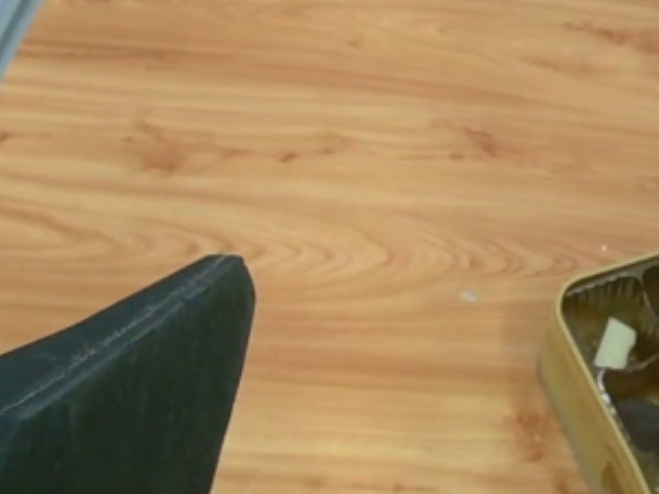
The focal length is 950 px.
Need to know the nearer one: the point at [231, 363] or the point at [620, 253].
The nearer one is the point at [231, 363].
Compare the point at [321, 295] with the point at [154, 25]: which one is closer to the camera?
The point at [321, 295] is the nearer one.
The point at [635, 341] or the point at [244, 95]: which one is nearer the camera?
The nearer one is the point at [635, 341].
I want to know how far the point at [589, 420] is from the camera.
That's 41.8 centimeters.
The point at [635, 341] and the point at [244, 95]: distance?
27.8 centimeters or so.
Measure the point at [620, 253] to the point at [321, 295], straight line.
It comes to 16.4 centimeters.
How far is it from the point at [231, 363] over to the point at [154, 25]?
Estimated: 50.8 centimeters.
